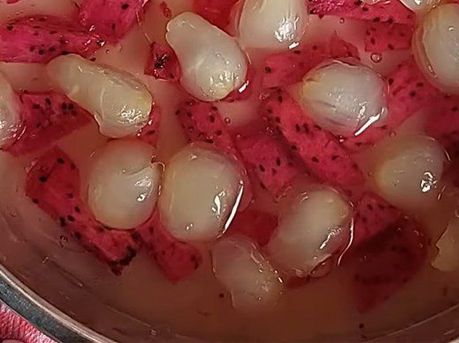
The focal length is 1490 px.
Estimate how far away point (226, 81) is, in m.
0.426
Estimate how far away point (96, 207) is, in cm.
42.4
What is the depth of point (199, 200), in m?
0.421
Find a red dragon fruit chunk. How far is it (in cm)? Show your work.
Position in the image: (72, 211)
Endpoints: (34, 162), (125, 266)
Span in pixels = sqrt((125 - 34)^2 + (266 - 162)^2) = 138 px
True span ≈ 4.0 cm
Depth = focal length * true span / span in pixels = 1490 * 4.0 / 138 = 43.2 cm
